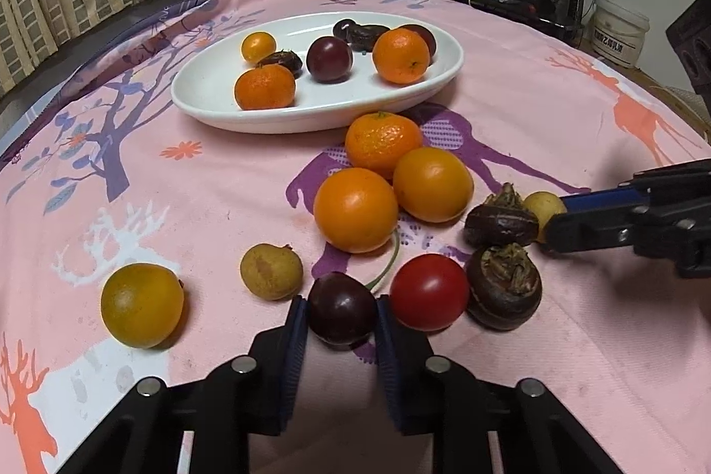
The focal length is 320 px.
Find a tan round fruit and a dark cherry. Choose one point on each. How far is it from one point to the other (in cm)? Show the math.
Tan round fruit: at (270, 271), depth ≈ 12.4 cm
Dark cherry: at (342, 309), depth ≈ 10.8 cm
Difference in the image plane ≈ 3.1 cm
Depth difference = 12.4 − 10.8 = 1.6 cm
Distance = √(difference in the image plane² + depth difference²) = √(3.1² + 1.6²) = 3.5 cm
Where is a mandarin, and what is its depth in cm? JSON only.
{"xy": [382, 142], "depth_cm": 15.7}
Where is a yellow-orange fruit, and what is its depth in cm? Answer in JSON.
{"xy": [141, 305], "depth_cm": 10.8}
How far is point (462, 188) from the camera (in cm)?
13.8
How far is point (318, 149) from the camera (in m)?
0.20
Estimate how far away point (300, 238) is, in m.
0.16
